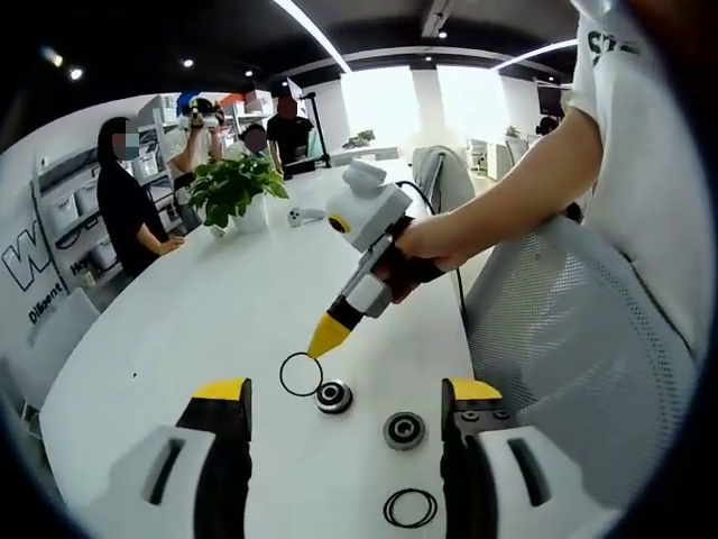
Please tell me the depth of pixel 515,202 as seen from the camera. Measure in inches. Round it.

8

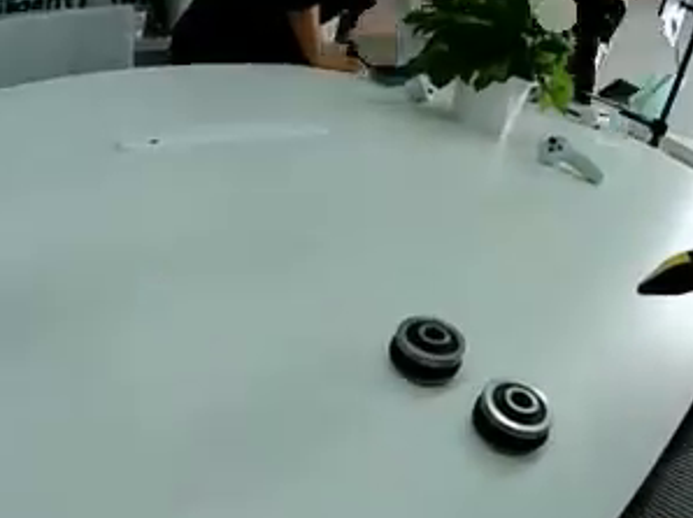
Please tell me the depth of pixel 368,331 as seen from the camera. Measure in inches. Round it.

12

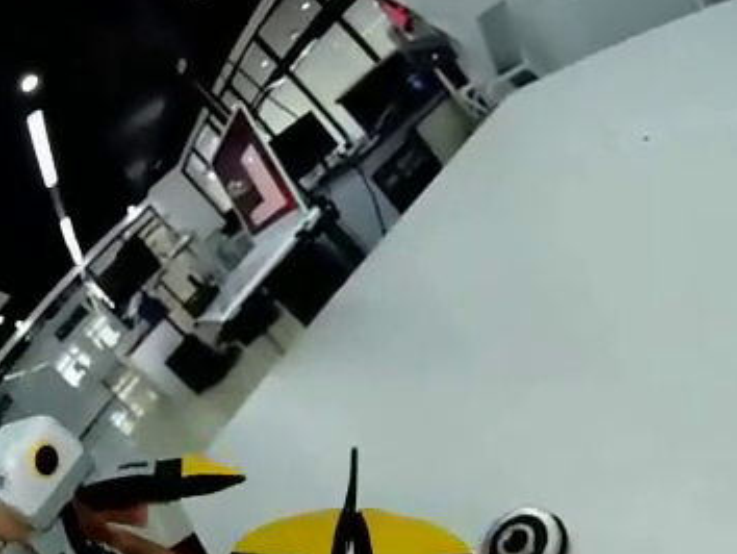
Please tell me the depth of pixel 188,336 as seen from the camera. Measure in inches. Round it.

142

